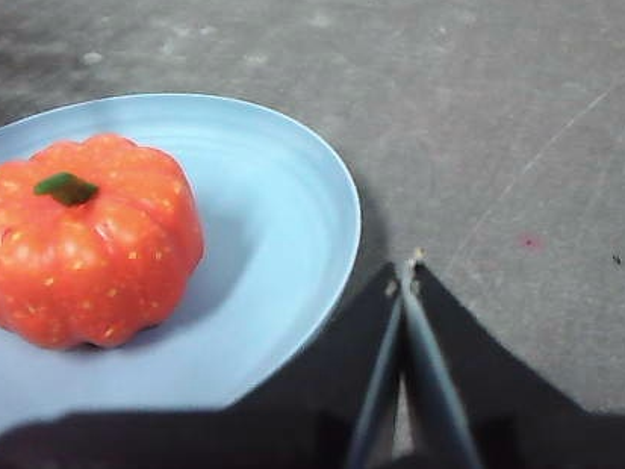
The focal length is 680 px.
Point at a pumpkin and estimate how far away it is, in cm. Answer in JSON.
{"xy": [79, 239], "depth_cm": 22.5}
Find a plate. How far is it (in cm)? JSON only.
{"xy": [277, 217], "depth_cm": 30.7}
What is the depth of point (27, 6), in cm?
48.5
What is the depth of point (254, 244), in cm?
29.5
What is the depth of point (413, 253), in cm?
29.7
